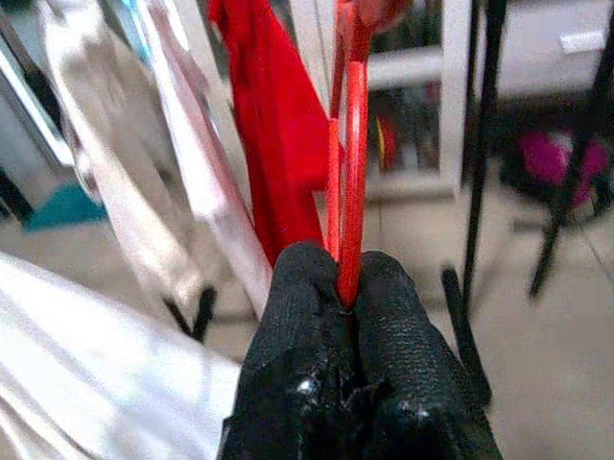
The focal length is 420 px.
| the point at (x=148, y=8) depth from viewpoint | 49.2 centimetres. |
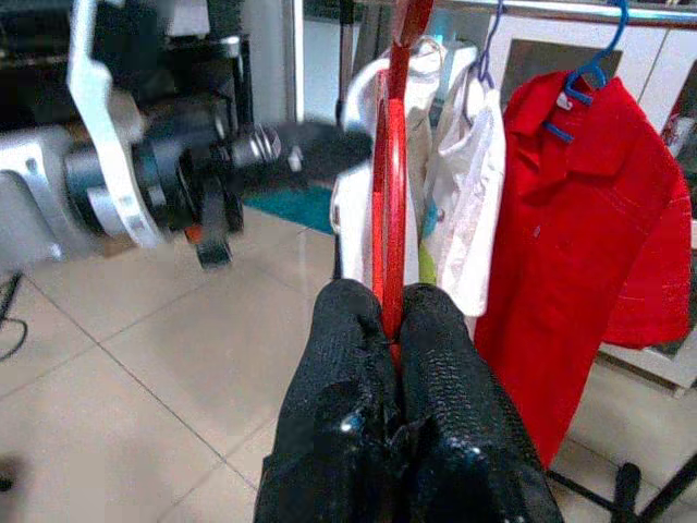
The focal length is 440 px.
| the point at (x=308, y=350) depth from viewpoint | 7.4 centimetres. |
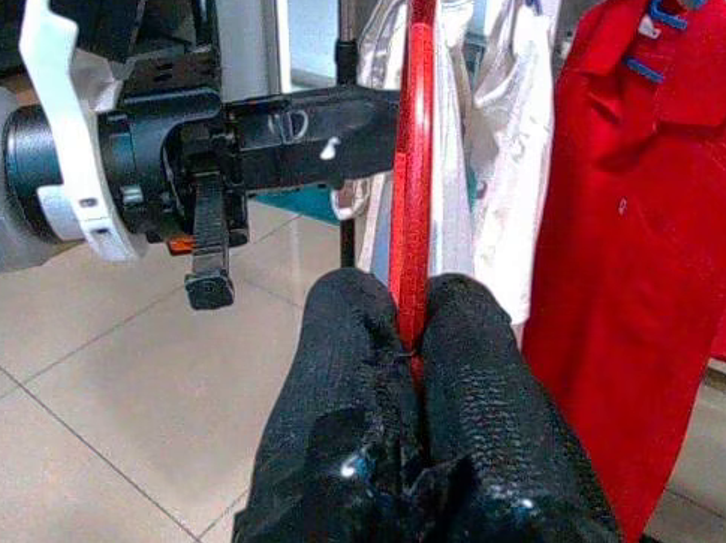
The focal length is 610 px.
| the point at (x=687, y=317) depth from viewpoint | 54.7 centimetres. |
